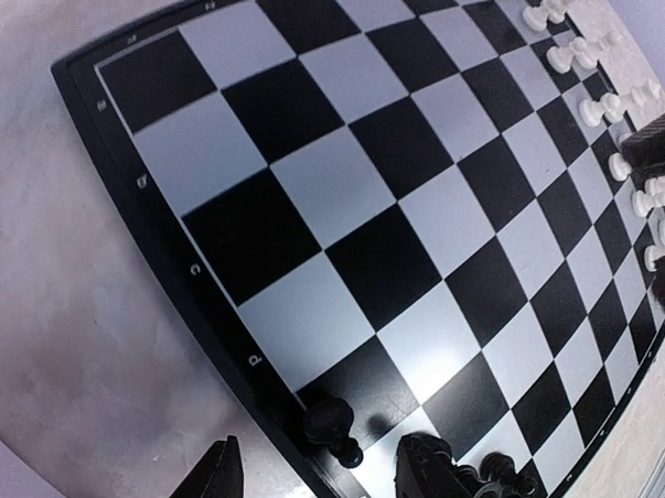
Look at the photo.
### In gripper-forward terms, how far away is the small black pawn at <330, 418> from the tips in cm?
1.6cm

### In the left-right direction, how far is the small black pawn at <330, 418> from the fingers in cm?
right: 0.4cm

